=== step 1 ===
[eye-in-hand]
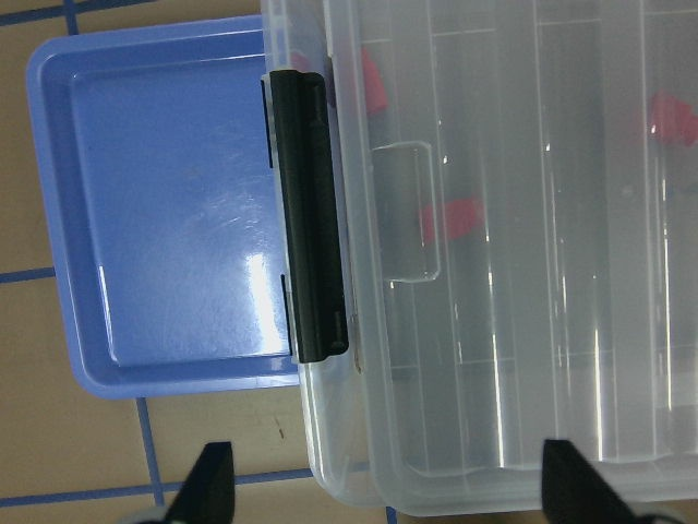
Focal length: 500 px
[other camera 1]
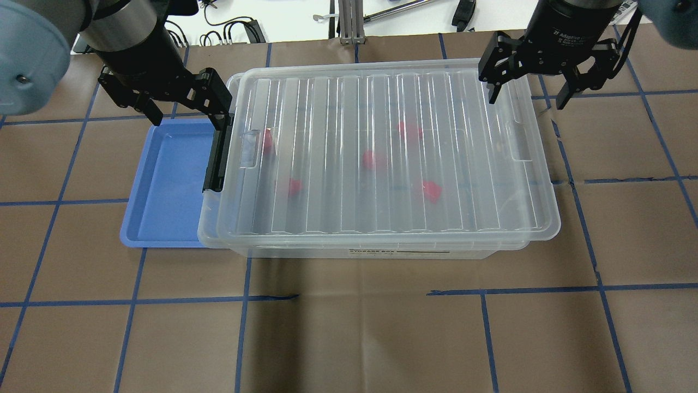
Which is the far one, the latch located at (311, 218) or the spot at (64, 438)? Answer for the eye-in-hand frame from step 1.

the spot at (64, 438)

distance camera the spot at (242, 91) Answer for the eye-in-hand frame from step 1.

around 47 cm

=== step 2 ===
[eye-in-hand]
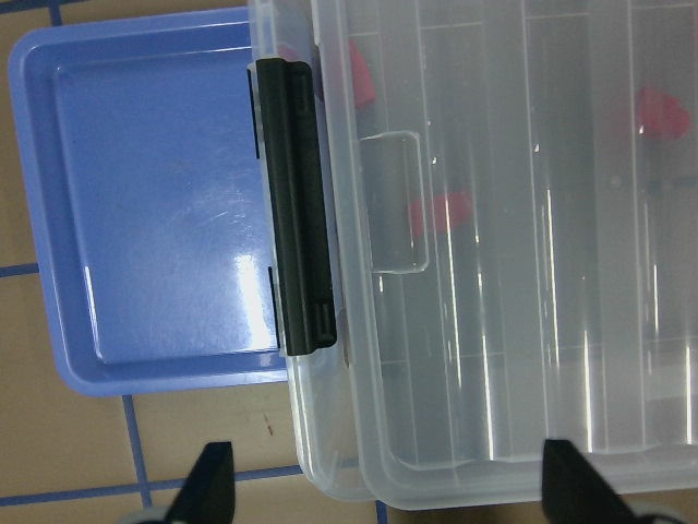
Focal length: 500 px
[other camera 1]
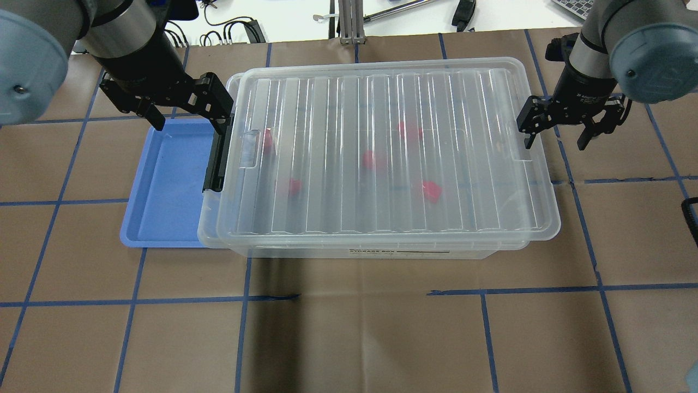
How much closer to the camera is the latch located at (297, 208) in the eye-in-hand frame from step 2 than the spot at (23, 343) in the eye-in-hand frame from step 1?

20 cm

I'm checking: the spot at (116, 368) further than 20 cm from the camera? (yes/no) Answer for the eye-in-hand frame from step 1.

yes

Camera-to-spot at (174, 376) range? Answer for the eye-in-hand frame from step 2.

around 48 cm

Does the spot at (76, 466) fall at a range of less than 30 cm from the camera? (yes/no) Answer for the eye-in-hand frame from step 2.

no

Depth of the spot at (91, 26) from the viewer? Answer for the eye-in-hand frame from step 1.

around 47 cm

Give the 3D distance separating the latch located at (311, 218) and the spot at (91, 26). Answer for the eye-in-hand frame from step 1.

around 33 cm

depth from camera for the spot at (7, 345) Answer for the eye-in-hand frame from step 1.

around 51 cm

